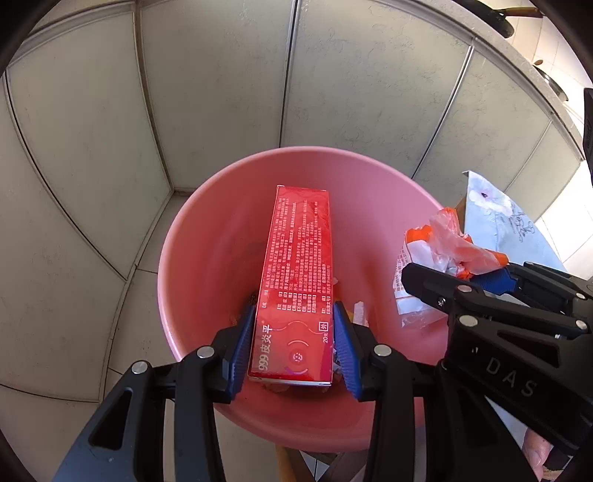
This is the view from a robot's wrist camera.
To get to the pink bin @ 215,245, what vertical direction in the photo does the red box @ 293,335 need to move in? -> up
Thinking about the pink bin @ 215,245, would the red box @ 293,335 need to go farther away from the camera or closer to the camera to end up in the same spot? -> farther
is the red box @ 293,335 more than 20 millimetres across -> Yes.
